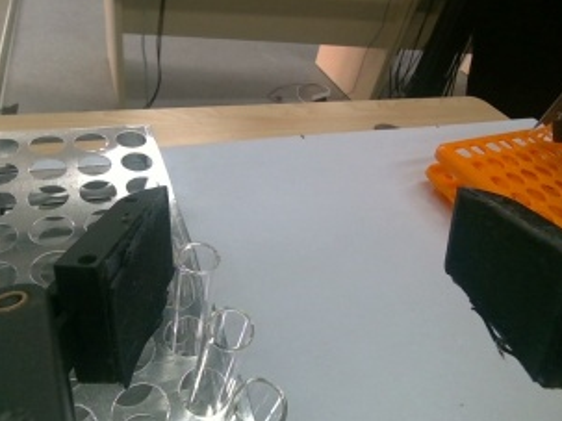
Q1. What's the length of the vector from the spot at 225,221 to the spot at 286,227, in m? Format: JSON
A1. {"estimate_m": 0.050}

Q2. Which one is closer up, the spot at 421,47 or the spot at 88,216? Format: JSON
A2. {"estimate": "spot at 88,216"}

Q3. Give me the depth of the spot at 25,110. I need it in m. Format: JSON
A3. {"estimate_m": 1.486}

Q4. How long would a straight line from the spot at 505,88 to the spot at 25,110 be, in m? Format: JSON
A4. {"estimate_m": 1.701}

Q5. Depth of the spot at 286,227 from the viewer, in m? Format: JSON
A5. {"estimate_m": 0.328}

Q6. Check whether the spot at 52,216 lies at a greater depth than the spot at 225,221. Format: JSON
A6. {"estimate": false}

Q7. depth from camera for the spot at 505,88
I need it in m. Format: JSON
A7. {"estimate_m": 1.302}

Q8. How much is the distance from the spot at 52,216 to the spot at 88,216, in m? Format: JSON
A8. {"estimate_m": 0.016}

